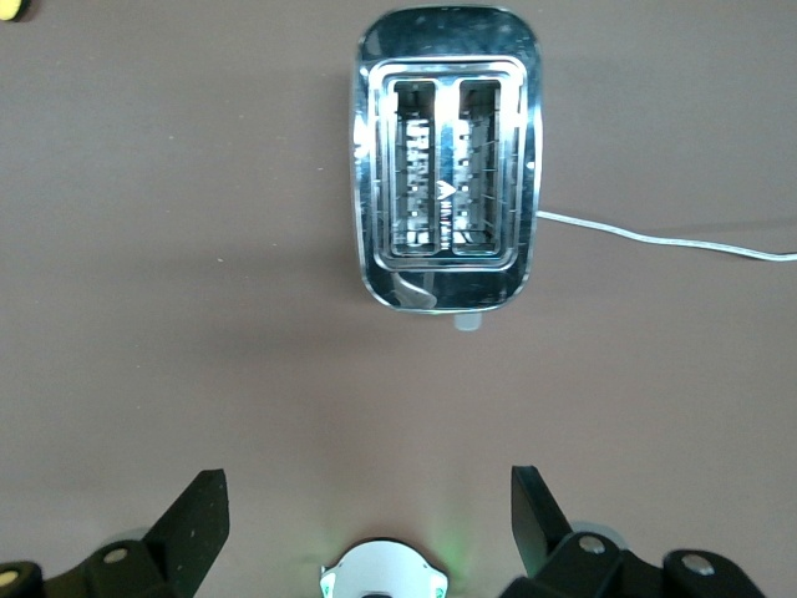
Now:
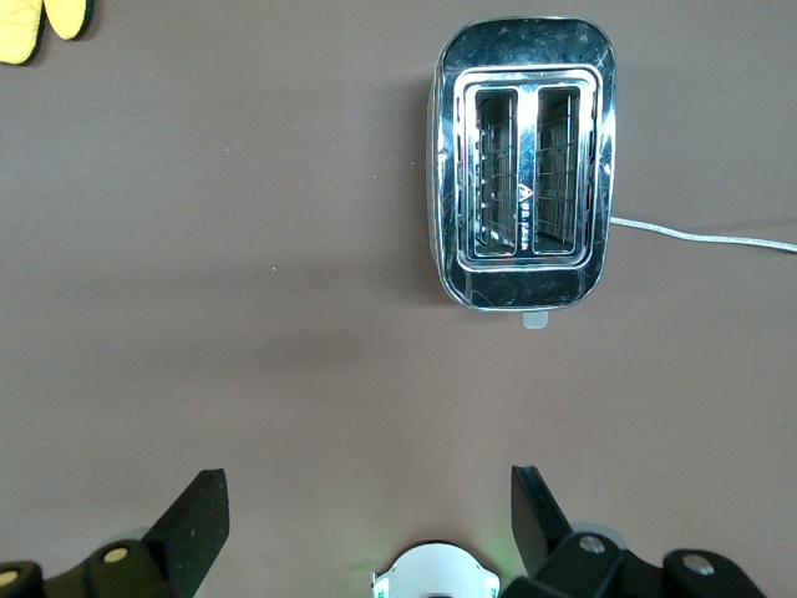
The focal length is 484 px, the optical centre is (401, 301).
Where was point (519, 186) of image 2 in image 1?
[439, 183]
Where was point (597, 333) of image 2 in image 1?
[548, 335]
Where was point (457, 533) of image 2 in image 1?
[405, 531]
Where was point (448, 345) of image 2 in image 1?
[396, 342]
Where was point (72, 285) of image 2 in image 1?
[20, 271]
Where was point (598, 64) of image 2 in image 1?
[522, 56]
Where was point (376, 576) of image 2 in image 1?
[325, 570]
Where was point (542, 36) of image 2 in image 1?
[461, 26]
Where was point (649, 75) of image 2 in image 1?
[605, 68]
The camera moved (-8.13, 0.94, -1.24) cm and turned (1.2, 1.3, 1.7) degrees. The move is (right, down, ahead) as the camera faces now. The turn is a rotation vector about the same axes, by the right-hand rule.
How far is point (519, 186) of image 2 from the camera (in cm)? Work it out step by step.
In image 1: (439, 183)
Lens distortion: small
With the camera's turn undone = (439, 183) rotated by (-1.2, -1.3, -1.7) degrees = (424, 193)
Parallax in x = 424 - 519 = -95 px
Pixels from centre = 424 - 401 = 23 px
Depth = (focal length × move right - pixels from centre × move ahead) / parallax = (484 × (-8.13) - 23 × (-1.24)) / (-95) = (-3934.92 - (-28.52)) / (-95) = -3906.4 / (-95) = 41.1 cm
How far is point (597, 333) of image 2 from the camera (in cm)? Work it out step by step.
In image 1: (548, 335)
Lens distortion: small
With the camera's turn undone = (548, 335) rotated by (-1.2, -1.3, -1.7) degrees = (537, 341)
Parallax in x = 537 - 597 = -60 px
Pixels from centre = 537 - 401 = 136 px
Depth = (focal length × move right - pixels from centre × move ahead) / parallax = (484 × (-8.13) - 136 × (-1.24)) / (-60) = (-3934.92 - (-168.64)) / (-60) = -3766.28 / (-60) = 62.8 cm
